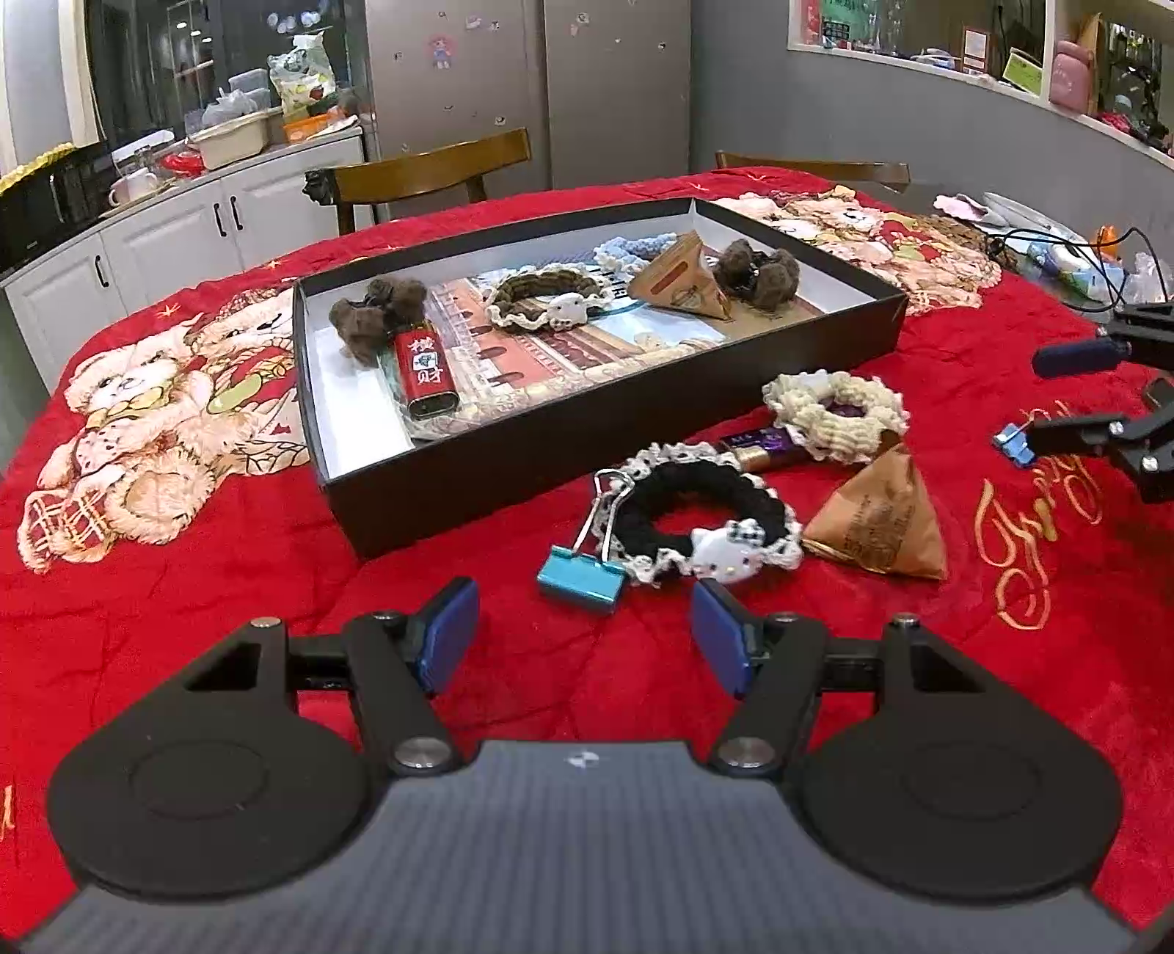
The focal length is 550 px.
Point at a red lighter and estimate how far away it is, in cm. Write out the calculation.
Location: (428, 371)
Opposite edges: (398, 381), (447, 364)
Size in the image = sqrt((447 - 398)^2 + (381 - 364)^2) = 52 px
Physical size: about 2.5 cm
Depth = focal length * physical size / size in the image = 550 * 2.5 / 52 = 26.4 cm
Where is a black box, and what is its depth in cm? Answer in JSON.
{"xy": [734, 382], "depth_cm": 23.7}
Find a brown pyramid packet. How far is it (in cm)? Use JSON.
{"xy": [877, 525], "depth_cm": 17.1}
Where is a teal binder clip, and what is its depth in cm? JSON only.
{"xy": [582, 580], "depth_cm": 17.6}
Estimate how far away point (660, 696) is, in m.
0.15
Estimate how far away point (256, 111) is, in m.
1.22
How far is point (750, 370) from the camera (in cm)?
23.8
